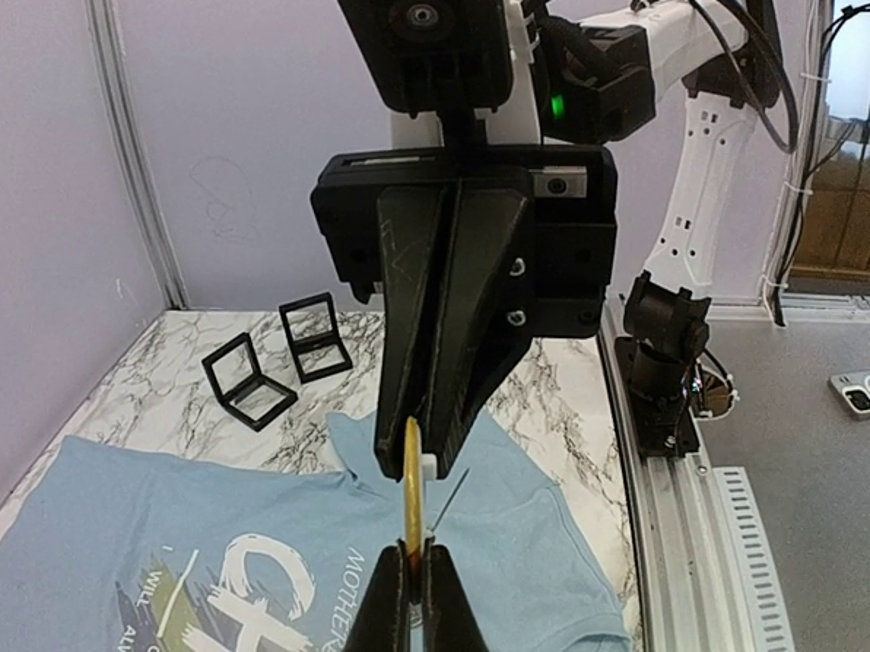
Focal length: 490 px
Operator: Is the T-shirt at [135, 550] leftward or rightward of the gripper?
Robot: left
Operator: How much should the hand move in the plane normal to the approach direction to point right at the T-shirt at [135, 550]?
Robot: left: 276 mm / down: 293 mm
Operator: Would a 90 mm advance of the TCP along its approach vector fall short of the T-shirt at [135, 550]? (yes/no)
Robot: yes
